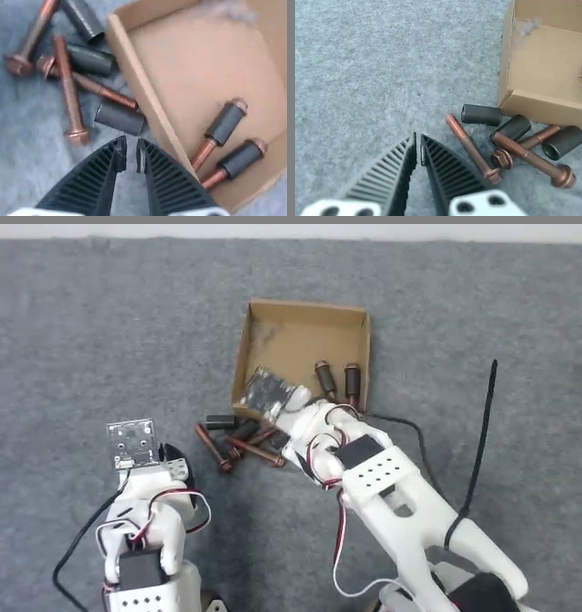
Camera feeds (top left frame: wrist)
How far does the cardboard box at (x=143, y=108) lie from the point of view of this shot? Round it. Answer in a sentence. -> The cardboard box at (x=143, y=108) is at a depth of 17 centimeters.
Is the surface at (x=163, y=77) farther from the camera than the surface at (x=62, y=103), or is it the other way around? Answer in a sentence. -> Of the surface at (x=163, y=77) and the surface at (x=62, y=103), the more distant from the viewpoint is the surface at (x=163, y=77).
Could you estimate how far the surface at (x=270, y=173) is from the camera? Round it. Answer in a sentence. -> The image puts the surface at (x=270, y=173) at a depth of 18 centimeters.
depth from camera for the surface at (x=21, y=132)
Round it. Answer in a sentence. -> The surface at (x=21, y=132) has a depth from the camera of 16 centimeters.
Seen from the camera, which is farther off, the surface at (x=123, y=161) or the surface at (x=77, y=91)? Answer in a sentence. -> Of the surface at (x=123, y=161) and the surface at (x=77, y=91), the more remote from the camera is the surface at (x=77, y=91).
In this picture, how far from the camera is the surface at (x=217, y=157)? Round it. Answer in a sentence. -> The camera's distance to the surface at (x=217, y=157) comes out to 20 centimeters.
